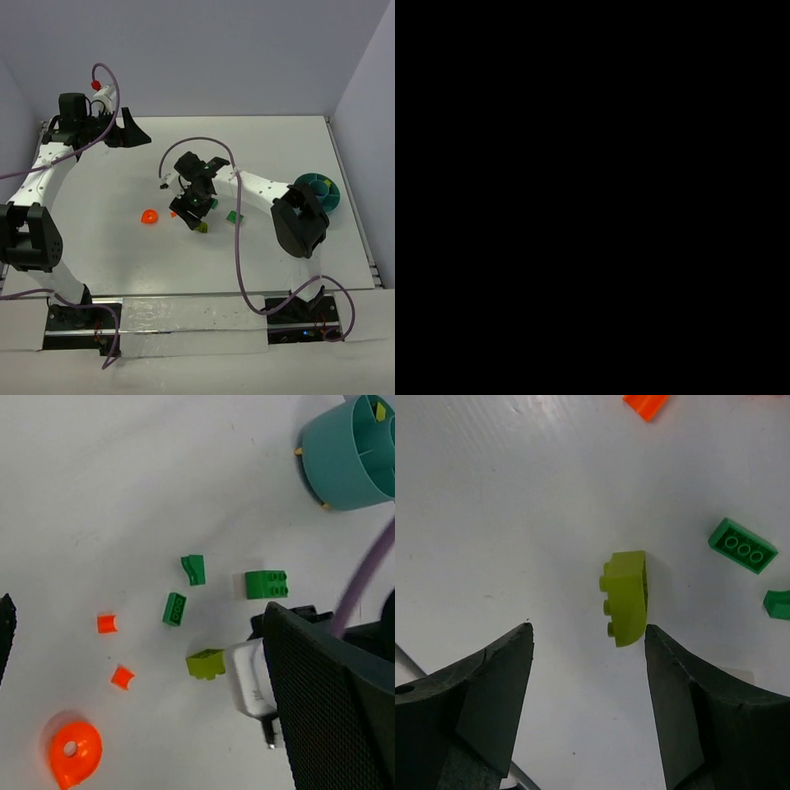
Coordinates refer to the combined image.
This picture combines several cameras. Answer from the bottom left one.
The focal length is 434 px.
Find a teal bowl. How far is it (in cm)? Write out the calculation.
Pixel: (359, 452)
Edges: (337, 406), (379, 502)
Span in pixels = √((379 - 337)² + (502 - 406)²) = 105 px
Real span ≈ 13.7 cm
Distance from the camera = focal length × real span / span in pixels = 434 × 13.7 / 105 = 56.6 cm
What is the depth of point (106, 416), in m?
0.445
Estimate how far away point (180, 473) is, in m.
0.488
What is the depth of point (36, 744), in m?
0.353
